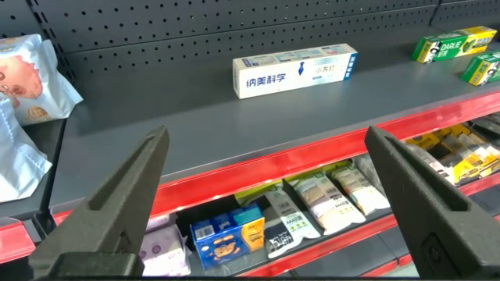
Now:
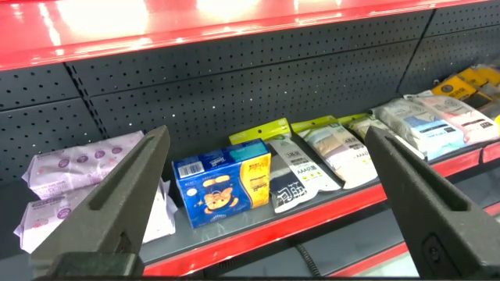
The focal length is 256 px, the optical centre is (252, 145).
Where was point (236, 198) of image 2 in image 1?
[238, 248]
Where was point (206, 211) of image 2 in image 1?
[215, 258]
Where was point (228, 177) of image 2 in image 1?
[232, 236]
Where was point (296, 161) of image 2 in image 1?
[286, 212]
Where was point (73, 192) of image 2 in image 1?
hidden
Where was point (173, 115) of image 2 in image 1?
hidden
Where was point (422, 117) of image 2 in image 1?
hidden
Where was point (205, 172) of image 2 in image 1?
[215, 234]
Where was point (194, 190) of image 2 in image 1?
[207, 247]
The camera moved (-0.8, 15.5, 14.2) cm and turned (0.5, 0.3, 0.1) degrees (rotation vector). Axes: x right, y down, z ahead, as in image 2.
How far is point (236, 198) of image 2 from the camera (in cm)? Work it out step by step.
Match in image 1: (238, 248)
Lens distortion: small
With the camera's turn undone = (238, 248) rotated by (-0.5, -0.3, -0.1) degrees = (237, 251)
Parallax in y = 251 - 198 = 53 px
Pixels from centre = 251 - 145 = 106 px
Depth = (focal length * move down - pixels from centre * move ahead) / parallax = (256 * 15.5 - 106 * 14.2) / 53 = (3968 - 1505.2) / 53 = 2462.8 / 53 = 46.5 cm
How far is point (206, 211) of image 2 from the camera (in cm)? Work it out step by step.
Match in image 1: (215, 258)
Lens distortion: small
With the camera's turn undone = (215, 258) rotated by (-0.5, -0.3, -0.1) degrees = (214, 261)
Parallax in y = 261 - 211 = 50 px
Pixels from centre = 261 - 145 = 116 px
Depth = (focal length * move down - pixels from centre * move ahead) / parallax = (256 * 15.5 - 116 * 14.2) / 50 = (3968 - 1647.2) / 50 = 2320.8 / 50 = 46.4 cm
